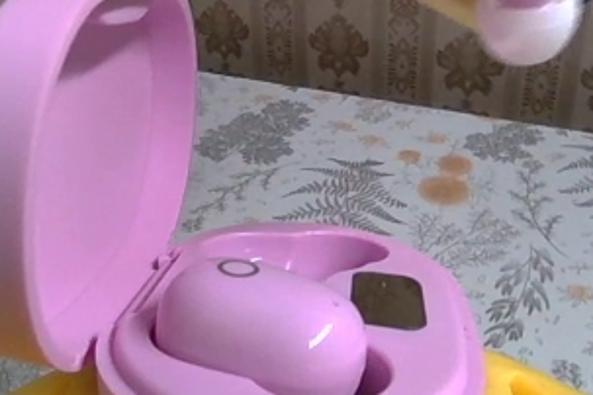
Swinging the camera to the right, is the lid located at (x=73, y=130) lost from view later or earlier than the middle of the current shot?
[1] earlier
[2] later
1
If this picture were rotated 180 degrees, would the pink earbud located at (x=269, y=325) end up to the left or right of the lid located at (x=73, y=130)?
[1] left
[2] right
1
